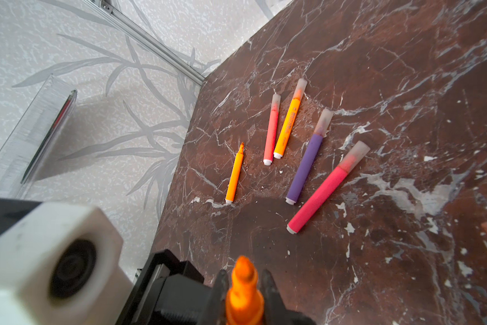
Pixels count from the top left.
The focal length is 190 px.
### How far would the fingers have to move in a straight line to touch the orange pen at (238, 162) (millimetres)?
298 mm

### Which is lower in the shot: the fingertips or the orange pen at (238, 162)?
The fingertips

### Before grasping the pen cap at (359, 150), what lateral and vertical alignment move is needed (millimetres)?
Right 137 mm, then up 9 mm

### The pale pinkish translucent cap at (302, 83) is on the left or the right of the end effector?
Right

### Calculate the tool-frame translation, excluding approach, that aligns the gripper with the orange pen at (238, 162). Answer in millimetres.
Left 3 mm, then down 73 mm

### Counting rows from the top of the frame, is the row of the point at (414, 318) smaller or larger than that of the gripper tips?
Larger

